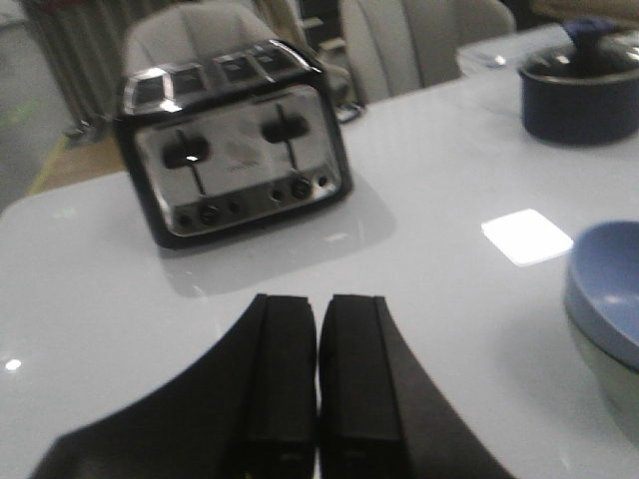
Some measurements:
The photo places the surface at (398,298) at a depth of 0.471 meters.
The photo places the surface at (494,30) at a depth of 1.349 meters.
The photo places the surface at (358,315) at a depth of 0.106 meters.
The photo places the surface at (326,196) at a depth of 0.611 meters.
The photo places the surface at (369,387) at a depth of 0.083 meters.
The photo places the surface at (155,412) at a depth of 0.070 meters.
The camera is separated from the surface at (527,396) by 0.359 meters.
